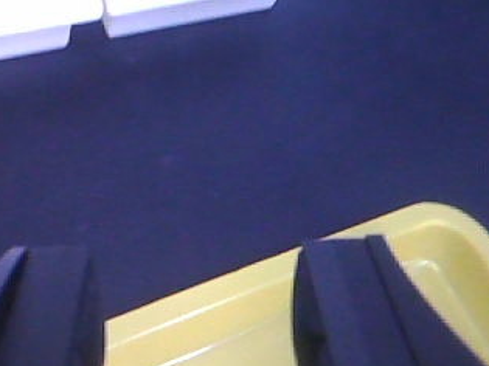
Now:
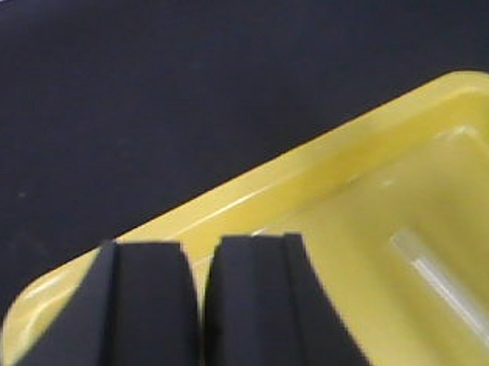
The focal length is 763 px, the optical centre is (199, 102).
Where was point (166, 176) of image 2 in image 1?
[122, 271]
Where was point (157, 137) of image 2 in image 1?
[117, 228]
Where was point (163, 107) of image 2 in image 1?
[128, 197]
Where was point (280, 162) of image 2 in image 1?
[241, 274]
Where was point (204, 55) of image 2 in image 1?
[176, 146]
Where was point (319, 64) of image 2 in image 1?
[290, 172]
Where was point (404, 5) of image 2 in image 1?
[380, 122]
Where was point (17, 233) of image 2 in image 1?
out of view
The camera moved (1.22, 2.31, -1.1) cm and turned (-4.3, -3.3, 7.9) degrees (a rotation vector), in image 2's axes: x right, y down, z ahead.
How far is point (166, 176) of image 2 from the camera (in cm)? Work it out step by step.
Same point in image 1: (122, 271)
Lens distortion: small
Corrected for the turn = (122, 271) rotated by (4.3, 3.3, -7.9) degrees = (186, 217)
Shift in y = 217 - 176 = 41 px
Pixels from centre = 217 - 102 = 115 px
Depth = (focal length * move down - pixels from centre * move ahead) / shift = (763 * 2.31 - 115 * (-1.1)) / 41 = (1762.53 - (-126.5)) / 41 = 1889.03 / 41 = 46.1 cm
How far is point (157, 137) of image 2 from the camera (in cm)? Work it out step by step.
Same point in image 1: (117, 228)
Lens distortion: small
Corrected for the turn = (117, 228) rotated by (4.3, 3.3, -7.9) degrees = (176, 176)
Shift in y = 176 - 137 = 39 px
Pixels from centre = 176 - 102 = 74 px
Depth = (focal length * move down - pixels from centre * move ahead) / shift = (763 * 2.31 - 74 * (-1.1)) / 39 = (1762.53 - (-81.4)) / 39 = 1843.93 / 39 = 47.3 cm
